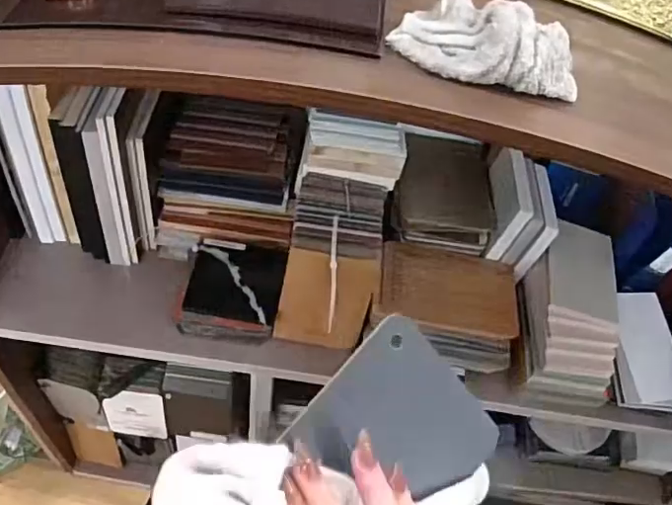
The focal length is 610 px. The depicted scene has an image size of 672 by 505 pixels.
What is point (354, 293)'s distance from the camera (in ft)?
2.062

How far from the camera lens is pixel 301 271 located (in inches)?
24.00

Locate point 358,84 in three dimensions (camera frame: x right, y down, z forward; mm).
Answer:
(15, -108, 378)

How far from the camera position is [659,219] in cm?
70.0

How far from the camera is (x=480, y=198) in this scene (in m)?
0.720

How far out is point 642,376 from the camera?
67.0 cm

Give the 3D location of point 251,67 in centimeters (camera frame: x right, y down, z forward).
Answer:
(-5.2, -12.0, 37.5)

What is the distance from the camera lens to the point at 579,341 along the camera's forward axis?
0.630 metres

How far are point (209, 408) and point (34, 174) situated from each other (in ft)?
1.446

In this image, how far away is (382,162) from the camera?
638 mm

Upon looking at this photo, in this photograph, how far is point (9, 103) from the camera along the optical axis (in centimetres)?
55.0

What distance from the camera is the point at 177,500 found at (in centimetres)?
23.9

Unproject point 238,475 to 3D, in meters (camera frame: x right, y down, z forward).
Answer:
(-0.043, 0.096, 0.249)
